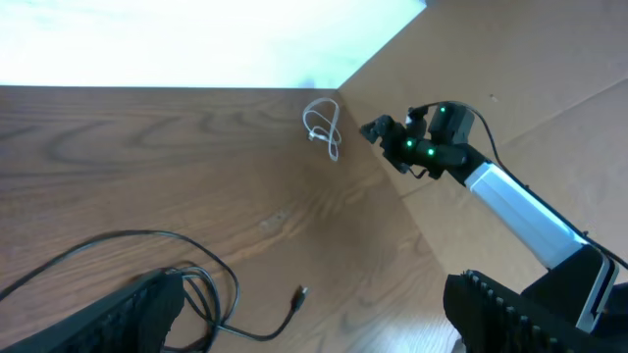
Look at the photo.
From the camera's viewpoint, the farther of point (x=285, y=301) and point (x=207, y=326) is point (x=285, y=301).
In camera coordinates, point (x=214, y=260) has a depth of 49.6 cm.
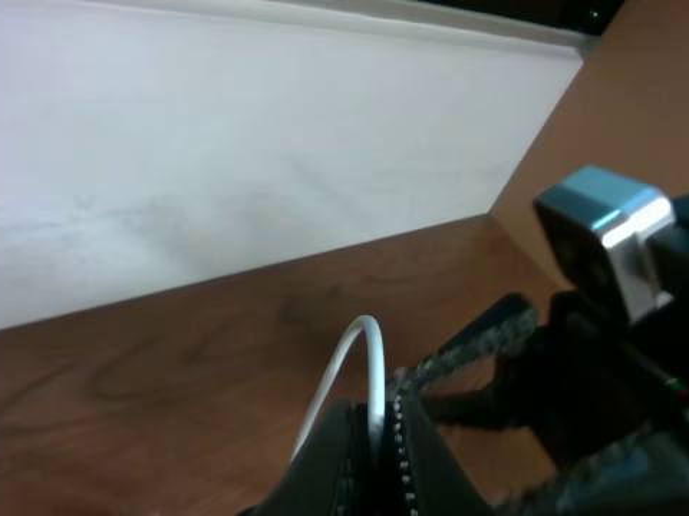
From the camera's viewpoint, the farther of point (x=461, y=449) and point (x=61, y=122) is point (x=461, y=449).
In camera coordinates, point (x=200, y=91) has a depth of 44.8 cm.
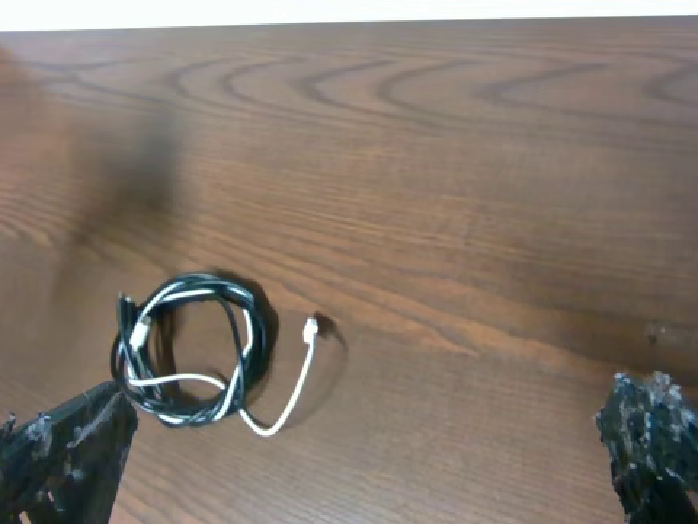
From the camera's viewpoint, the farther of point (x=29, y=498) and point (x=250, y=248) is point (x=250, y=248).
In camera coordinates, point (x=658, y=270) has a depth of 31.4 cm.
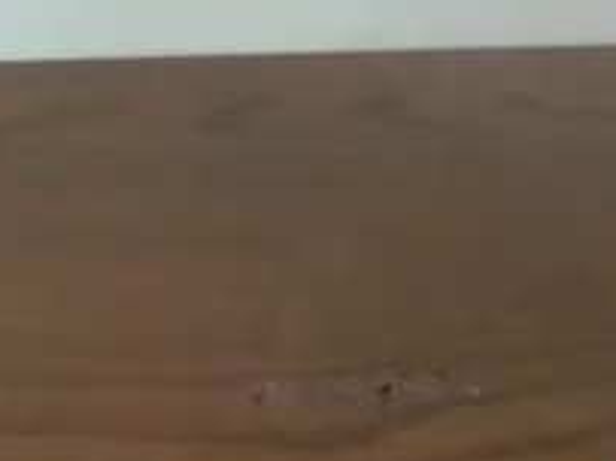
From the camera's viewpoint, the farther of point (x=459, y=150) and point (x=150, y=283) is point (x=459, y=150).
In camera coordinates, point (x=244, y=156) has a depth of 50.8 cm.
